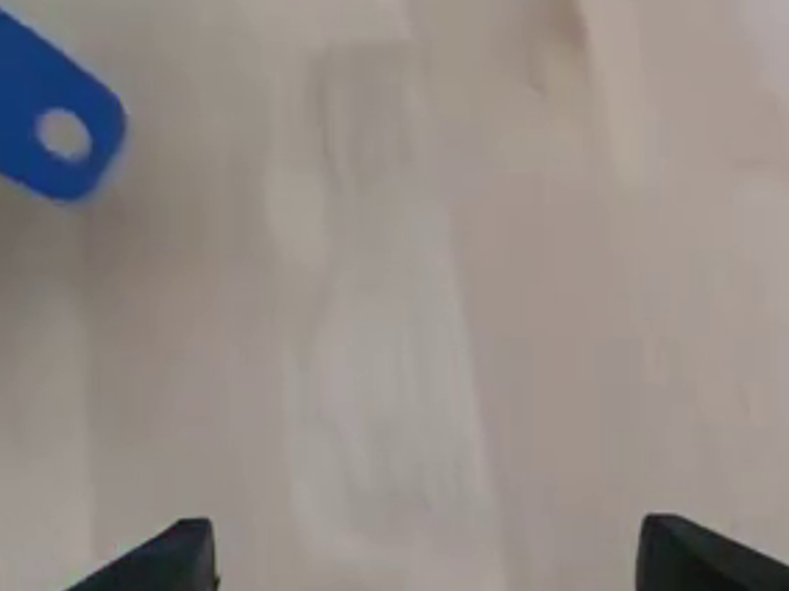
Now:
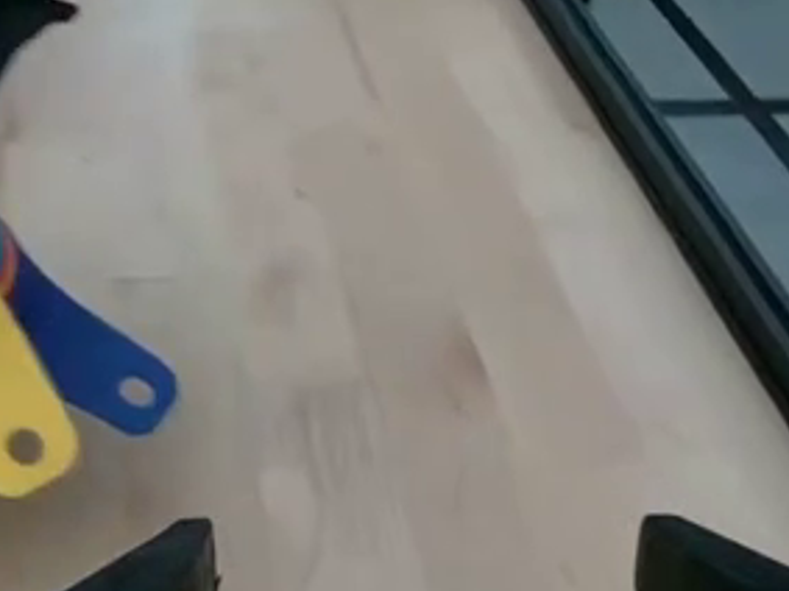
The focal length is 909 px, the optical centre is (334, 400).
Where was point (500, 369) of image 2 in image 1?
[606, 28]
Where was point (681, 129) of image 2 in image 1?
out of view
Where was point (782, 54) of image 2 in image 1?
out of view
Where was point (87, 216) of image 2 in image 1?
out of view
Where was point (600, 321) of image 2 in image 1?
out of view
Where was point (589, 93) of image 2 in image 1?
out of view
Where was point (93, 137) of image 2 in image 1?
out of view
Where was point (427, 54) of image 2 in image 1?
out of view
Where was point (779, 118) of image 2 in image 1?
out of view
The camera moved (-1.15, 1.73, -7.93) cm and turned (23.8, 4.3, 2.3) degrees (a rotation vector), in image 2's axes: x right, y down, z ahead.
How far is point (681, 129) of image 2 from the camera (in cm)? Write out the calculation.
Same point in image 1: out of view, so can't triangulate
Depth by eye ≈ 208.1 cm
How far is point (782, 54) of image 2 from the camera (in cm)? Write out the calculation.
Same point in image 1: out of view, so can't triangulate
Depth by eye ≈ 234.0 cm
